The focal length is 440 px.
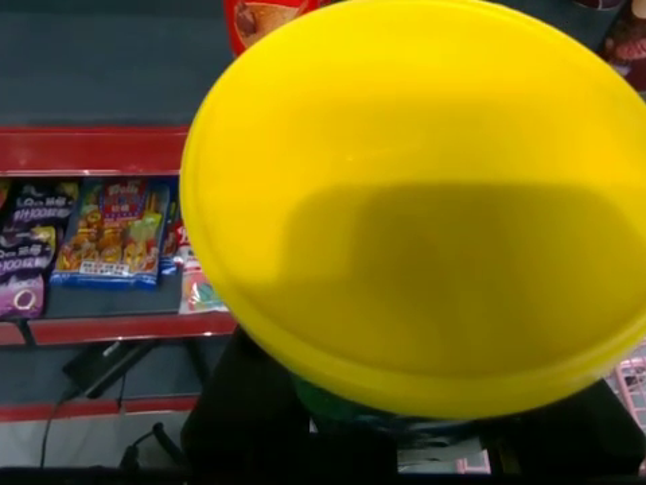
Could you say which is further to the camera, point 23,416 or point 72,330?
point 23,416

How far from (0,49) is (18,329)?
48.3 cm

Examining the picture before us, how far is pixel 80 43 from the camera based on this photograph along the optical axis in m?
0.406

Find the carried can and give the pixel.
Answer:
(438, 202)

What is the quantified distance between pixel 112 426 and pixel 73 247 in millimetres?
557

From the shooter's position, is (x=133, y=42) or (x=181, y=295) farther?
(x=181, y=295)

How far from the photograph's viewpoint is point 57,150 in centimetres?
36.2

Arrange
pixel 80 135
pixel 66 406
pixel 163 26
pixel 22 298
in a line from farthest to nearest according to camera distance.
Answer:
pixel 66 406, pixel 22 298, pixel 163 26, pixel 80 135

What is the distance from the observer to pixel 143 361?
3.539ft

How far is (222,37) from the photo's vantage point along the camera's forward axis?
414 millimetres

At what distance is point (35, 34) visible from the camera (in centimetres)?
41.3

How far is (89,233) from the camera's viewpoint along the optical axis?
748 mm

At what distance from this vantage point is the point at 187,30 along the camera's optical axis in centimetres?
41.9

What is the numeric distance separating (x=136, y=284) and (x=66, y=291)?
113 millimetres

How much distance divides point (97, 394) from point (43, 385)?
0.125m

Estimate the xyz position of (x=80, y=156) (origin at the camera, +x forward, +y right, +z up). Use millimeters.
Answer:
(365, -195, 69)

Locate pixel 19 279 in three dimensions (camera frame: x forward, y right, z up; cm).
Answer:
(72.4, -48.1, -6.0)

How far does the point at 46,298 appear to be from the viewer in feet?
2.373
